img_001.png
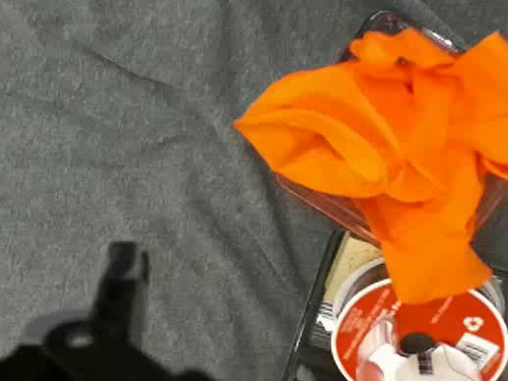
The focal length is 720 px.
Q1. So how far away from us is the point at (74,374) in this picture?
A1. Around 104 millimeters.

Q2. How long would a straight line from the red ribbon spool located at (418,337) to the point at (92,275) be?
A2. Best guess: 224 millimeters.

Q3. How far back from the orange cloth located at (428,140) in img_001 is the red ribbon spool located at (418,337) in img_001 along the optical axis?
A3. My estimate is 57 millimeters.

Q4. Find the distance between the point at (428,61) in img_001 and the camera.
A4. 403 millimeters or so.

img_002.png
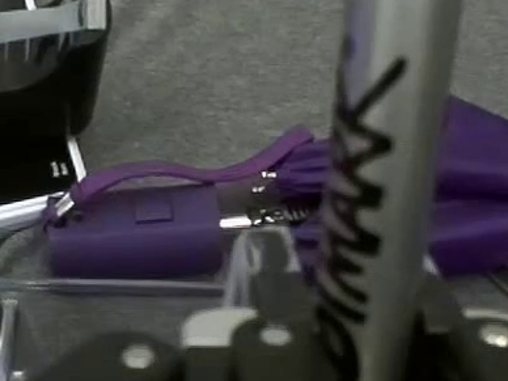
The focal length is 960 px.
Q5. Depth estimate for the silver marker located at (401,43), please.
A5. Looks like 121 millimeters.

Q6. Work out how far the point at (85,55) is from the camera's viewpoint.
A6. 397 millimeters or so.

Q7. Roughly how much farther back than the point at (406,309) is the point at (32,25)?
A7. Around 264 millimeters, I think.

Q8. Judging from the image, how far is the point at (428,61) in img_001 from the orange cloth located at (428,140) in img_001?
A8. Looks like 55 millimeters.

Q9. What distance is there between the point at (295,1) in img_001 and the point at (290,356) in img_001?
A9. My estimate is 236 millimeters.

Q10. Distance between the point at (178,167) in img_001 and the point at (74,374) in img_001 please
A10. Around 375 millimeters, point to point.

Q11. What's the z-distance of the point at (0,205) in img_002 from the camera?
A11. Approximately 417 millimeters.

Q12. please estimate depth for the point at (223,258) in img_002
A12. The depth is 405 millimeters.

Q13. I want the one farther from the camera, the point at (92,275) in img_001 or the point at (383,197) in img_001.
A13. The point at (92,275) in img_001 lies farther out.

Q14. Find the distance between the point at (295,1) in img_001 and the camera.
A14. It's about 449 millimeters away.

